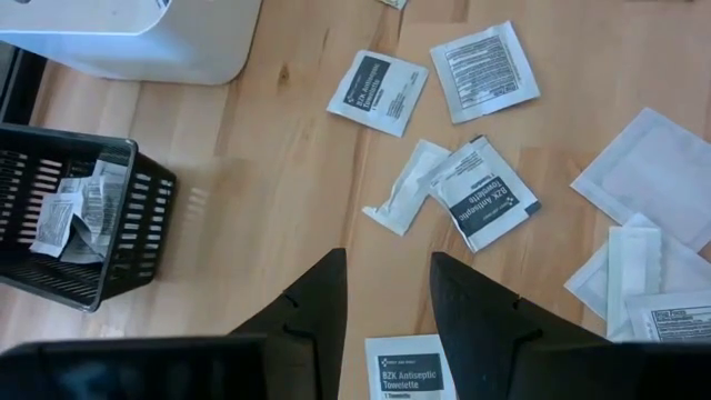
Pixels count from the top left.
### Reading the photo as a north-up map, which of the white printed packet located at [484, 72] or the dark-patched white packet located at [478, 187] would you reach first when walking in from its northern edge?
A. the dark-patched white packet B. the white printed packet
B.

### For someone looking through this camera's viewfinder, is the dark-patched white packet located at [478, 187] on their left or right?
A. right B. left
A.

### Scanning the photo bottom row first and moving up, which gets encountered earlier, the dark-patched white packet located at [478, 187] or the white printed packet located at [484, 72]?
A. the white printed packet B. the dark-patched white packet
B.

